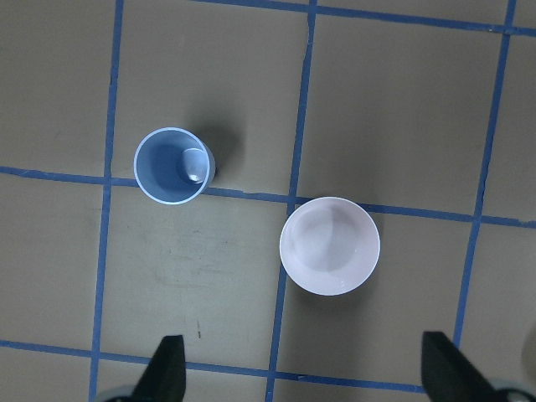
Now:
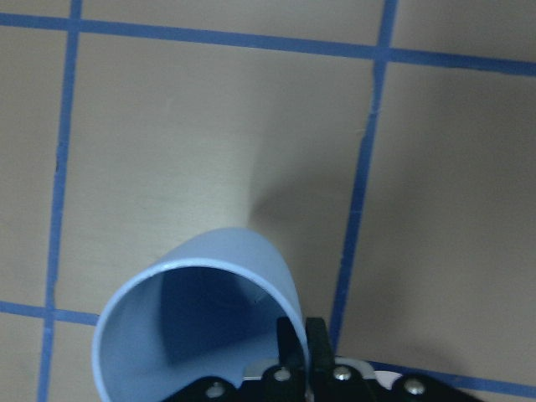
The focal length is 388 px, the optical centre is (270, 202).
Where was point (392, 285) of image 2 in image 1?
[324, 148]
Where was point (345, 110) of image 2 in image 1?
[293, 42]
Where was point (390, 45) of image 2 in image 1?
[317, 4]
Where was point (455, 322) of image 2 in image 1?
[362, 169]
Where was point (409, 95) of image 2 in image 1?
[329, 33]
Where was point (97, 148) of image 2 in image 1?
[138, 69]
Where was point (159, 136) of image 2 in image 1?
[179, 61]
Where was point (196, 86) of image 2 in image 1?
[201, 29]
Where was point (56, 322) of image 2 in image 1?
[113, 186]
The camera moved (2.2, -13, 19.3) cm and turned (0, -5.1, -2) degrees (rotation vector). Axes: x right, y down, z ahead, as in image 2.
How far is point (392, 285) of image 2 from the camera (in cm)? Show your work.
In image 1: (324, 148)
Lens distortion: small
With the camera's turn undone = (324, 148) rotated by (0, 5.1, 2) degrees = (362, 150)
Parallax in y = 150 - 285 = -135 px
Pixels from centre = 150 - 202 = -52 px
Depth = (focal length × move down - pixels from centre × move ahead) / parallax = (388 × (-13) - (-52) × 19.3) / (-135) = (-5044 - (-1003.6)) / (-135) = -4040.4 / (-135) = 29.9 cm
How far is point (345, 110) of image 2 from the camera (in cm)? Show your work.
In image 1: (293, 42)
Lens distortion: small
With the camera's turn undone = (293, 42) rotated by (0, 5.1, 2) degrees = (334, 42)
Parallax in y = 42 - 110 = -68 px
Pixels from centre = 42 - 202 = -160 px
Depth = (focal length × move down - pixels from centre × move ahead) / parallax = (388 × (-13) - (-160) × 19.3) / (-68) = (-5044 - (-3088)) / (-68) = -1956 / (-68) = 28.8 cm
